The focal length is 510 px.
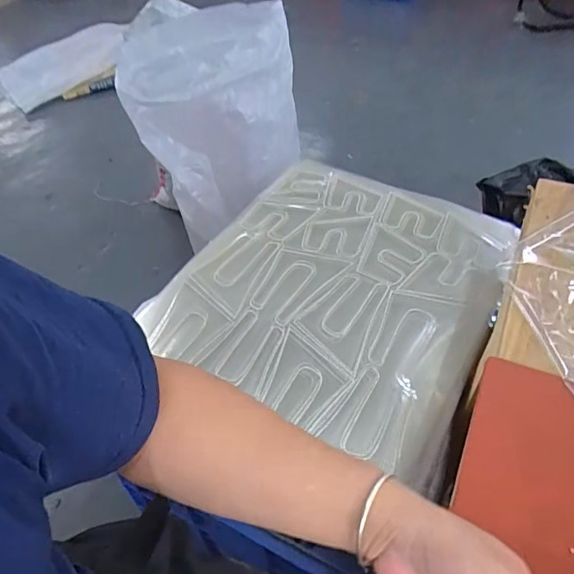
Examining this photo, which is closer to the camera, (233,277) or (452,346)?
(452,346)

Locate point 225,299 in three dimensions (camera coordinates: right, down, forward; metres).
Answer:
(-0.094, 0.019, 0.771)

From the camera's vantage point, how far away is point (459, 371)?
0.67m

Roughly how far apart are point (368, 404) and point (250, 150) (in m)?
0.72

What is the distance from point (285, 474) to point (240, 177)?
96.0 cm

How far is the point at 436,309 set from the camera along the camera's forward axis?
0.73 metres

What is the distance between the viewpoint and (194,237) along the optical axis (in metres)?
1.26

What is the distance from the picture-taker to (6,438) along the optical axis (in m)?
0.19

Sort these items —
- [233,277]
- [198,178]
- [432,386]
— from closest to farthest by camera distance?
[432,386], [233,277], [198,178]

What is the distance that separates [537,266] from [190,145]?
82.9 cm

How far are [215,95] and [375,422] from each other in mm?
773

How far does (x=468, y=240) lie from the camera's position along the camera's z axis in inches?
32.48

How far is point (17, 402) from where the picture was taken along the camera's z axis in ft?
0.65

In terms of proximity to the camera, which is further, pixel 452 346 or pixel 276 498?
pixel 452 346

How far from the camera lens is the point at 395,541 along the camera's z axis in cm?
29.9

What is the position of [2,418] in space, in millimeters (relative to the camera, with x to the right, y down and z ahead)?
(-108, 50, 191)

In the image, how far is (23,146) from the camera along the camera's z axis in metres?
2.43

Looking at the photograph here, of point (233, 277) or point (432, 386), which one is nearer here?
point (432, 386)

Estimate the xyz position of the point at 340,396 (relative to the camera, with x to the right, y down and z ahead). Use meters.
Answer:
(0.070, 0.143, 0.659)

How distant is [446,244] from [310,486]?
0.58m

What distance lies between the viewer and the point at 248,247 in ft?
2.77

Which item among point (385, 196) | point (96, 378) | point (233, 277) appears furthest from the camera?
point (385, 196)

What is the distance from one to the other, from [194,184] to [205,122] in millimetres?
149
